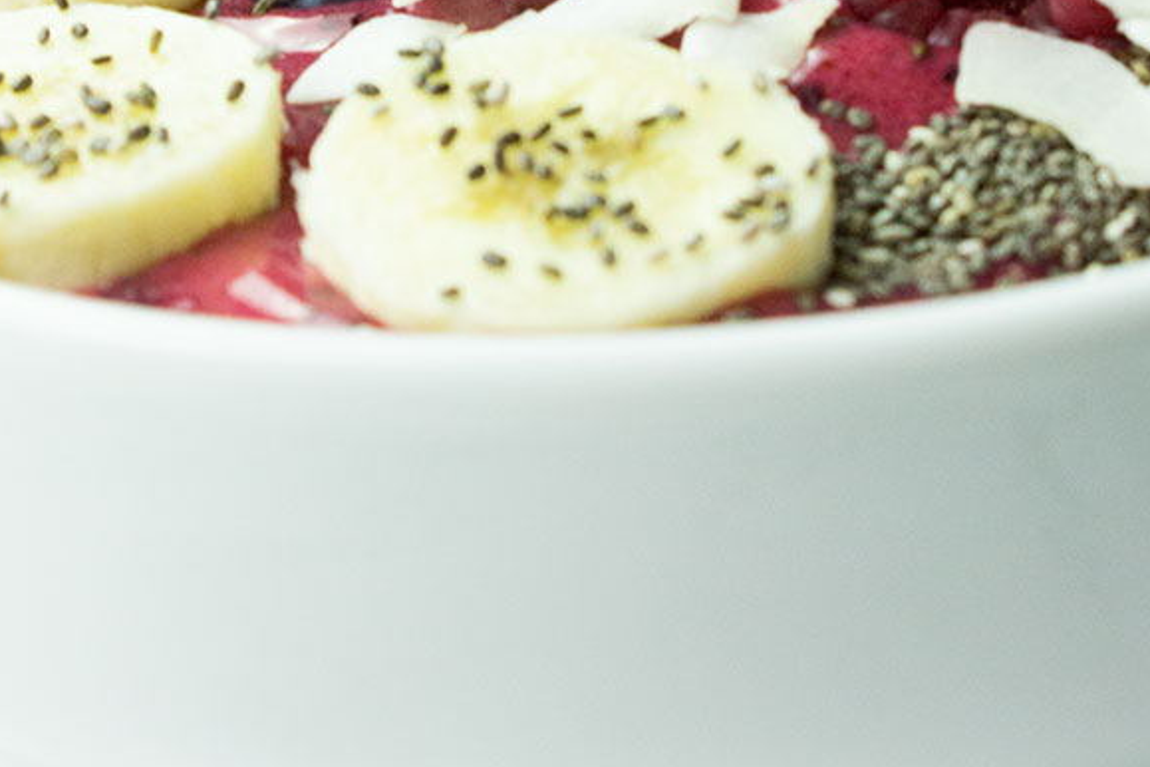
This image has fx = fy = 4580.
The actual distance between the coconut flake at (1081,102) and the banana slice at (565,185) is close to 1.3 inches.
From the viewpoint of this photo, point (841,249) is 10.6 inches away.
The camera sees the banana slice at (565,185) at a depth of 10.5 inches.
In camera coordinates, the coconut flake at (1081,102) has a depth of 10.9 inches.
The distance between the lens and point (795,477) is 9.5 inches.
In this image, the depth of point (471,295) is roughly 10.2 inches.
